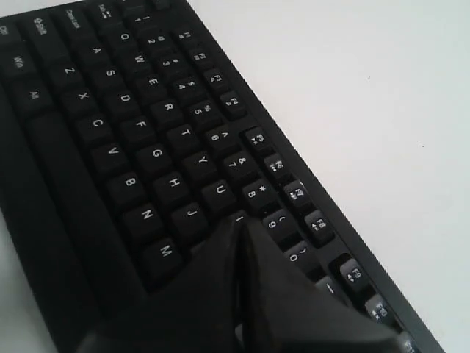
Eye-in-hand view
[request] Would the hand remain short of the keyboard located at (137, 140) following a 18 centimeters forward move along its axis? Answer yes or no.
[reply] no
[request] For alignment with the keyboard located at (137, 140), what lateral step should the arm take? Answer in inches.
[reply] Just about 2.0 inches to the left.
